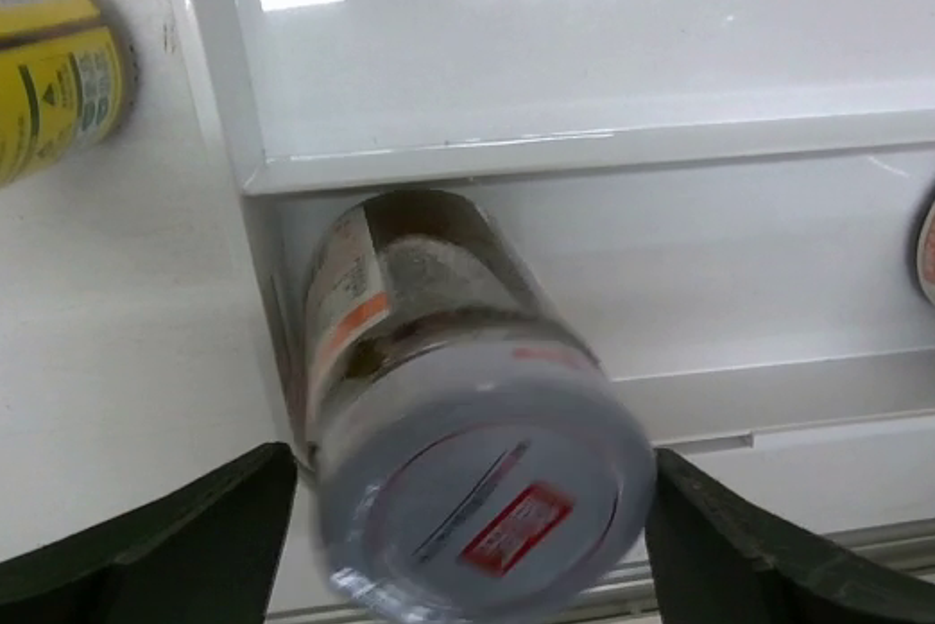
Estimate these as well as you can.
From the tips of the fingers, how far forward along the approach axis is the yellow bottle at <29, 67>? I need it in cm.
4.0 cm
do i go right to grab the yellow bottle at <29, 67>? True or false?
false
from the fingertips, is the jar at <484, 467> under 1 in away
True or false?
false
